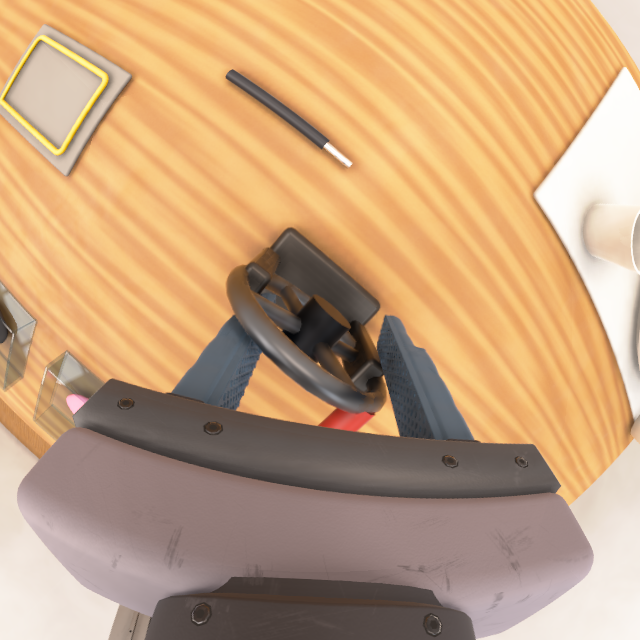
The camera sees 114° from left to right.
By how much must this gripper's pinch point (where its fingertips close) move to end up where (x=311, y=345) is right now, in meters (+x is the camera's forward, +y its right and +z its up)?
(-0.037, -0.010, -0.013)

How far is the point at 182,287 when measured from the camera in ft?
0.840

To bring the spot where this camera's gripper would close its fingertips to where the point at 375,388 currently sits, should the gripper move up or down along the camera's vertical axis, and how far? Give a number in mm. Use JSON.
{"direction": "down", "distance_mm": 37}

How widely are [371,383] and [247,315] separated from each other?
0.296ft

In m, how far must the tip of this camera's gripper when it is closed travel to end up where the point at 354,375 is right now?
0.039

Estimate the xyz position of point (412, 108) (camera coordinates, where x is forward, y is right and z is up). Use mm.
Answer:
(214, 75, 172)

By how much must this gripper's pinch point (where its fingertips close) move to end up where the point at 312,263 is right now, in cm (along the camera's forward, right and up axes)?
(3.2, -1.1, 4.4)

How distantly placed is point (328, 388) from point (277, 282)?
99 mm

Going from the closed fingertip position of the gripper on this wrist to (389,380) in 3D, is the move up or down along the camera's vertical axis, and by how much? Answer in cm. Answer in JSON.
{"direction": "down", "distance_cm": 3.1}

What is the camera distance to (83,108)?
0.616 feet

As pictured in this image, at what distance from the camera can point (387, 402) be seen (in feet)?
0.995

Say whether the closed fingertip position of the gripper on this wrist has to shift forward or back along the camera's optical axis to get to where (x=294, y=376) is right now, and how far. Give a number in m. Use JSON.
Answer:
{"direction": "back", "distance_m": 0.079}

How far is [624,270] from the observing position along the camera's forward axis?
260 millimetres

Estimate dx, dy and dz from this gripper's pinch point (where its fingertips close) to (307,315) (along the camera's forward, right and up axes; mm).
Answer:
(-37, -12, 3)

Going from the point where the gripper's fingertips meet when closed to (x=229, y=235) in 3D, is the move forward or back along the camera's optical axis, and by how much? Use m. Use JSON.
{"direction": "forward", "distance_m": 0.036}

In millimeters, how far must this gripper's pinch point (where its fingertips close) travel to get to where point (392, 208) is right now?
110

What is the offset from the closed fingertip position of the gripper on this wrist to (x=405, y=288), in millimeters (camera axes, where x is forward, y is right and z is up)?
(57, 68, 28)

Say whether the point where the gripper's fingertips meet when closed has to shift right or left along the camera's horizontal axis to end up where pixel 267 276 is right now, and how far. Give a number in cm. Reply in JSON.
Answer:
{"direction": "left", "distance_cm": 3.3}

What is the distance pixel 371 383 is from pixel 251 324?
0.088 m

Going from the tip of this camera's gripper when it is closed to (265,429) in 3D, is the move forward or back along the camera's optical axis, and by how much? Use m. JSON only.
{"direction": "back", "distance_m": 0.136}
